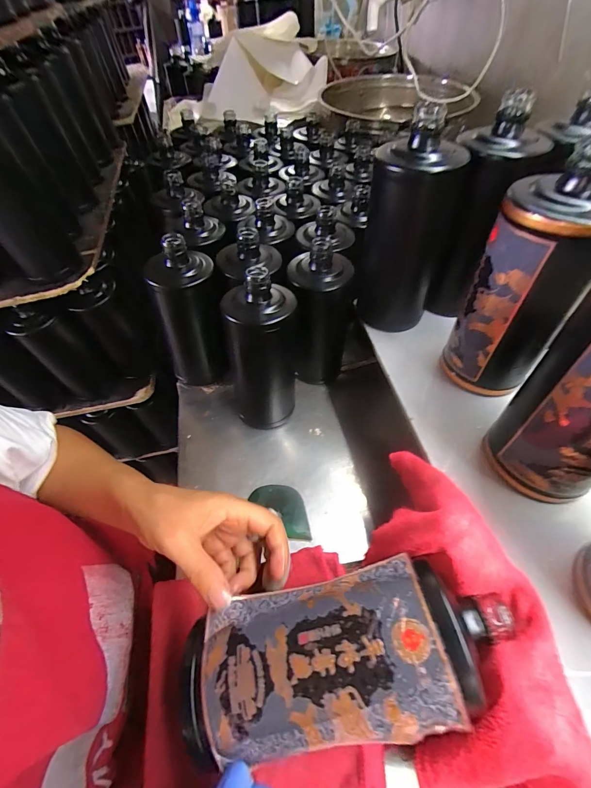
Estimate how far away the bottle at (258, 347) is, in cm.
40.3
